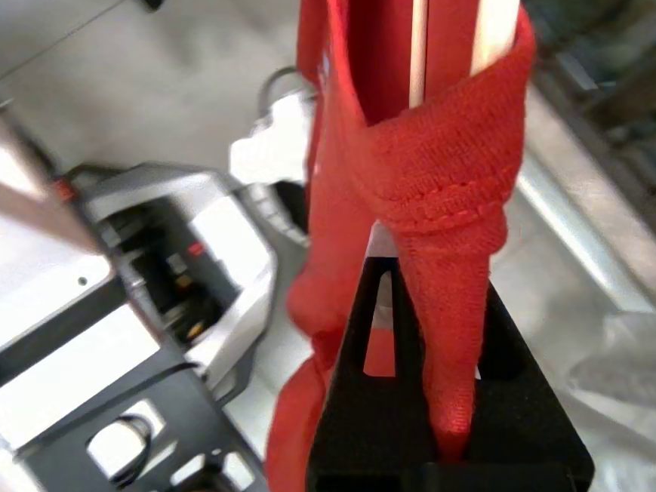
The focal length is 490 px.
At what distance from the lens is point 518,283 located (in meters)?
1.245

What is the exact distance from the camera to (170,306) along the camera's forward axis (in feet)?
3.588

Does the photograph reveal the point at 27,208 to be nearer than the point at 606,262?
Yes

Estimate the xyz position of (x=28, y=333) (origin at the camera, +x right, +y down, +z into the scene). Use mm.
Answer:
(-260, 76, 454)

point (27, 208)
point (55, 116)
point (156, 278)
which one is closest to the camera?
point (27, 208)

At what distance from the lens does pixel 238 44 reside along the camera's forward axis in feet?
4.687

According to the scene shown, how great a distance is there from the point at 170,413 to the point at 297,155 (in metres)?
0.659

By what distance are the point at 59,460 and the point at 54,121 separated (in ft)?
3.986

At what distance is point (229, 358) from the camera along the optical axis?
3.440ft

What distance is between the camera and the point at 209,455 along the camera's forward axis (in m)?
0.455

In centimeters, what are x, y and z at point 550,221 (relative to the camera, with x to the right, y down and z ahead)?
(59.2, -6.5, 124.8)

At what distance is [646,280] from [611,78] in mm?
478

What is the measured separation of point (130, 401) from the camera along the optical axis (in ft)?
1.487

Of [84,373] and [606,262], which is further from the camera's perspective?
[606,262]

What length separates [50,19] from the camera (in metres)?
1.464

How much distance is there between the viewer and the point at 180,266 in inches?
43.36

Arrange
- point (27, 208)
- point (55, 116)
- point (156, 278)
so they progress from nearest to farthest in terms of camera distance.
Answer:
point (27, 208)
point (156, 278)
point (55, 116)

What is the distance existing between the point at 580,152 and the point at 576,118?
79mm

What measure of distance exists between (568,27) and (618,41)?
0.123m

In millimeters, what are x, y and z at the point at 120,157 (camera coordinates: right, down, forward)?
(-562, -243, 1400)

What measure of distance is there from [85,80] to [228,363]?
0.923 meters

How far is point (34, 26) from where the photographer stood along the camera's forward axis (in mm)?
1464

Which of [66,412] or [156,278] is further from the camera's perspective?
[156,278]
